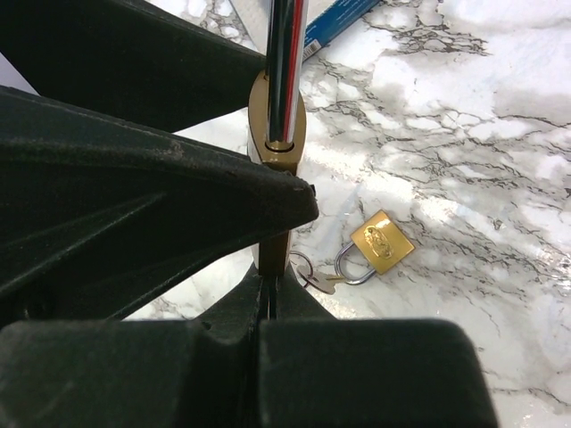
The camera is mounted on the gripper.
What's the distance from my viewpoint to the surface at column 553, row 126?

216 mm

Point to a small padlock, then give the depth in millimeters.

column 384, row 243, 245 mm

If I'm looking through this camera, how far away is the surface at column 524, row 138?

223 mm

